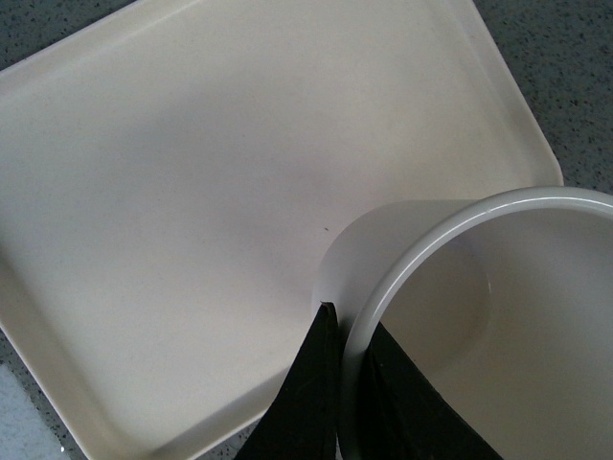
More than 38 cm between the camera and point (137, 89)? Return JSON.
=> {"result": false}
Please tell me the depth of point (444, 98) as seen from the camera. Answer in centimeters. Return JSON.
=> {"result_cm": 22.6}
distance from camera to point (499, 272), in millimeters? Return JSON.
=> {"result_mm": 158}
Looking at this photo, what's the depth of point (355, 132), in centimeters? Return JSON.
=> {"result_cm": 21.9}
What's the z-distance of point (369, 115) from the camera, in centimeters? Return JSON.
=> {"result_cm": 22.1}
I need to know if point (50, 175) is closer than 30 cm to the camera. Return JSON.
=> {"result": true}
